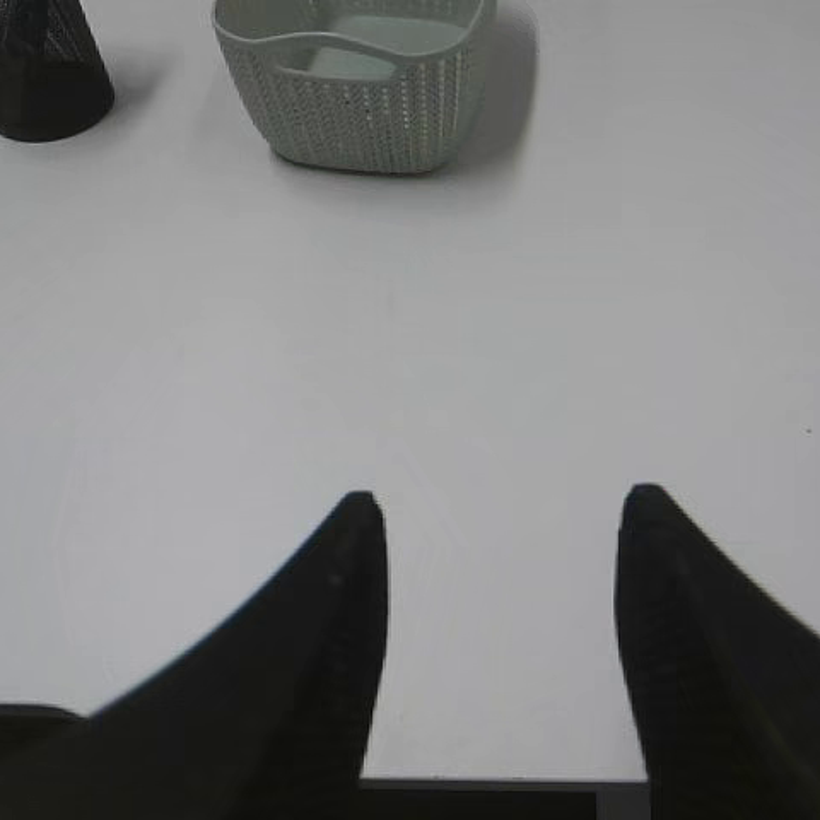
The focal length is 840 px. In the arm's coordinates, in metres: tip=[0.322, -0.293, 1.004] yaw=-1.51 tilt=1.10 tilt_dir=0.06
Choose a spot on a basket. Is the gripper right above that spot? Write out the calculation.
Basket: pixel (351, 84)
Going straight down, the gripper lands: below the picture
Gap right in the picture ≈ -0.076 m
Gap up in the picture ≈ 0.348 m
Picture right, in the arm's axes = (cos(yaw), sin(yaw)) = (cos(-1.51), sin(-1.51)) = (0.061, -0.998)
Picture up, in the arm's axes = (-sin(yaw), cos(yaw)) = (0.998, 0.061)
Move = gap right × picture right + gap up × picture up = -0.076 × (0.061, -0.998) + 0.348 × (0.998, 0.061) = (0.343, 0.097) m
Goal = tip + move = (0.322, -0.293) + (0.343, 0.097) = (0.665, -0.196) m
Length of the move = √(0.343² + 0.097²) = 0.356 m
Lined up (within 0.02 m)? 0.356 ≥ 0.02, so no
